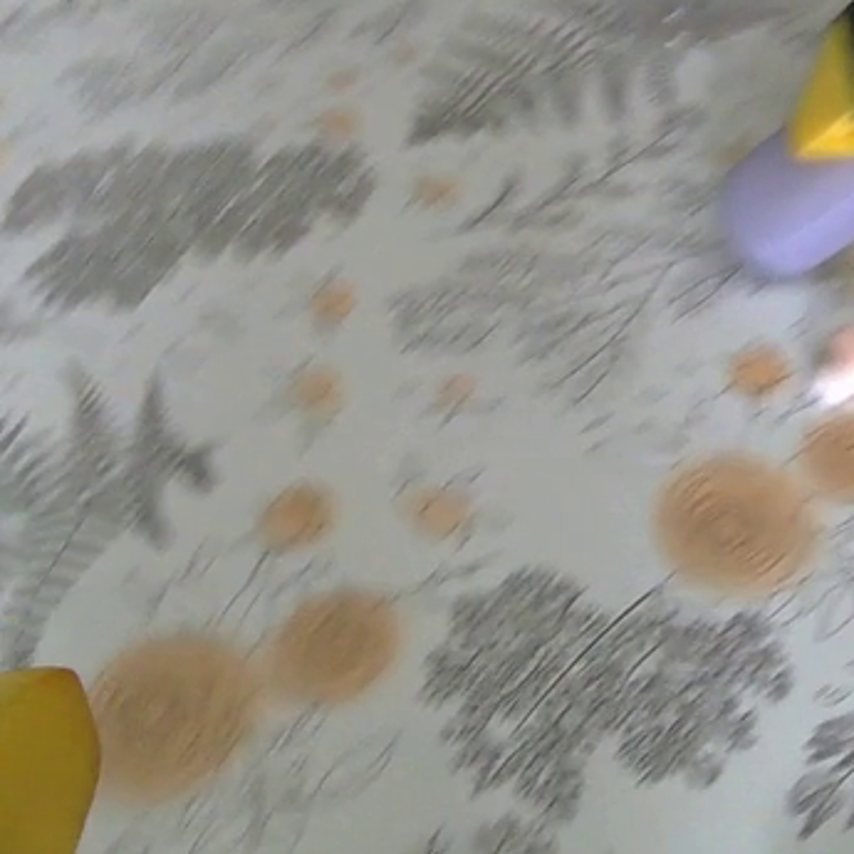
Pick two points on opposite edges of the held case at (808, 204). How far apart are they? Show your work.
Physical size: about 3.6 cm
Opposite edges: (793, 277), (818, 161)
Apparent size = sqrt((818 - 793)^2 + (277 - 161)^2) = 119 px
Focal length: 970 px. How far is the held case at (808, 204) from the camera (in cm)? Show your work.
Distance from the camera = focal length * physical size / apparent size = 970 * 3.6 / 119 = 29.3 cm
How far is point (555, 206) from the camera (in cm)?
33.9
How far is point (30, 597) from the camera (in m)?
0.24
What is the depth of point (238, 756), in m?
0.22
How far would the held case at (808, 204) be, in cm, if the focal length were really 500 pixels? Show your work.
Distance from the camera = focal length * physical size / apparent size = 500 * 3.6 / 119 = 15.1 cm
